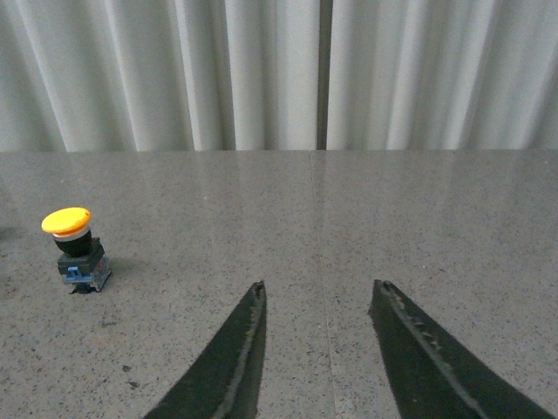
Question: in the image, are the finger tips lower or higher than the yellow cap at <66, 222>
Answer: lower

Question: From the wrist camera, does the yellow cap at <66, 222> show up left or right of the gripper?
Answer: left

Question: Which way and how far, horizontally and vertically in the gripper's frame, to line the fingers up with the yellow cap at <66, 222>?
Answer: left by 7.6 inches / down by 3.4 inches

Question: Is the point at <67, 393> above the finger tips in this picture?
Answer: no

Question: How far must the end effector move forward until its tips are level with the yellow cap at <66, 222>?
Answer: 7.0 inches

